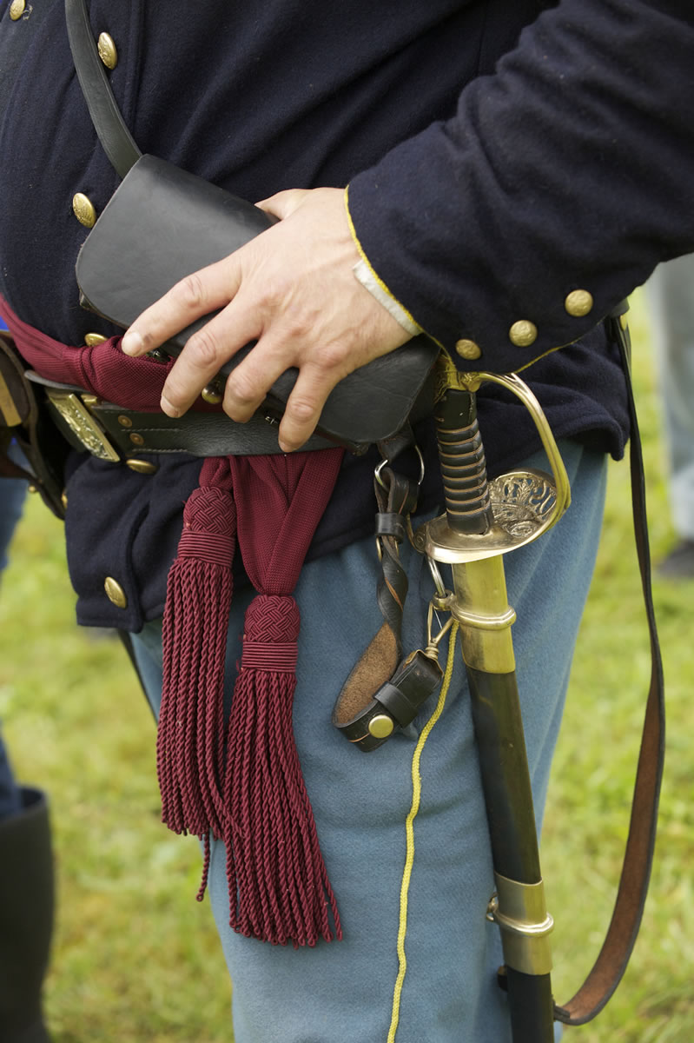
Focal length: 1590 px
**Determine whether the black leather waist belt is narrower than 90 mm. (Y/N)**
Y

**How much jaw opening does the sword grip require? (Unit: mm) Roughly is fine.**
29

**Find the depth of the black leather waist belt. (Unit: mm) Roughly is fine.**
1115

